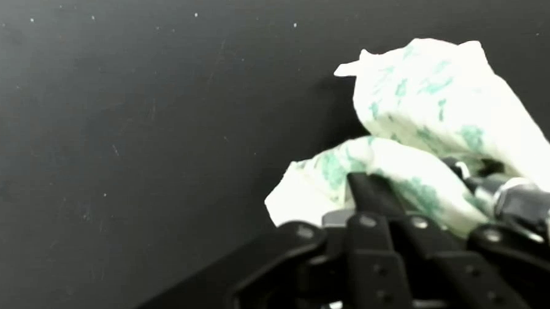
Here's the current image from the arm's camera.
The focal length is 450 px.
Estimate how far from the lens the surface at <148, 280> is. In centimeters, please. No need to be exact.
Approx. 31 cm.
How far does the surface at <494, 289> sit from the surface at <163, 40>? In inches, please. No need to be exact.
Approx. 8 in.
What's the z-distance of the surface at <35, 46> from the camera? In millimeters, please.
Approx. 237 mm.
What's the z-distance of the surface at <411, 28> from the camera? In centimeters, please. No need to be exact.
Approx. 28 cm.
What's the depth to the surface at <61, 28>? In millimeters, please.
Approx. 237 mm.
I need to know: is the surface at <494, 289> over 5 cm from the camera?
Yes.
